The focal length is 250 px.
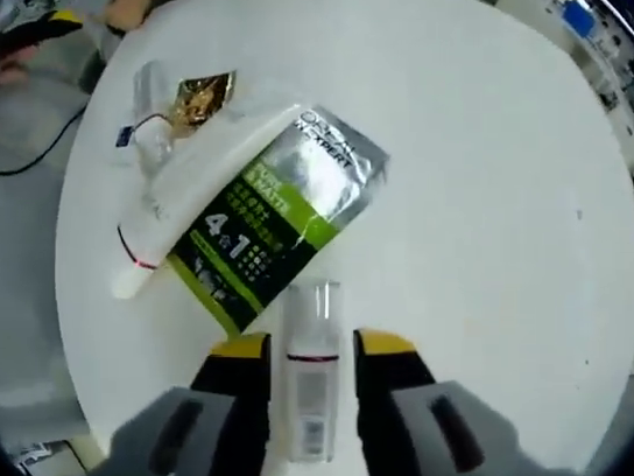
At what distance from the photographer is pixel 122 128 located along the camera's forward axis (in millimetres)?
163

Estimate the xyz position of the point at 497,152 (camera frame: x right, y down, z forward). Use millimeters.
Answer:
(166, -75, 169)

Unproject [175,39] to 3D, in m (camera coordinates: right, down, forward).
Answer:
(-0.179, -0.248, 0.191)

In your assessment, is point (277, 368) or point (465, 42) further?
point (465, 42)

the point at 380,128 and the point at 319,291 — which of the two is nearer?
the point at 319,291

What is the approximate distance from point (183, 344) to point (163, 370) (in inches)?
1.29

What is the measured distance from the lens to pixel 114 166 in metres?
0.16

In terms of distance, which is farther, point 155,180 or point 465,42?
point 465,42

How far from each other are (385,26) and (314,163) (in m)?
0.21

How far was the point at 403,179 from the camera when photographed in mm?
162

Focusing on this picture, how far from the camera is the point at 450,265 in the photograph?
15.2 cm

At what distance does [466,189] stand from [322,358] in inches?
6.19

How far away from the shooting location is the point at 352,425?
0.13 metres

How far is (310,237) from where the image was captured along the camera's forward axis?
0.15 meters

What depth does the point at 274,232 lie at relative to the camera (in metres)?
0.15

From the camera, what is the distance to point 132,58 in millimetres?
187

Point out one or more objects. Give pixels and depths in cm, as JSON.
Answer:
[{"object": "counter", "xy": [490, 155], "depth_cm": 16.8}, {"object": "silver-and-green tube", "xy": [275, 219], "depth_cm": 15.1}]

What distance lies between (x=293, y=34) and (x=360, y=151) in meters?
0.16
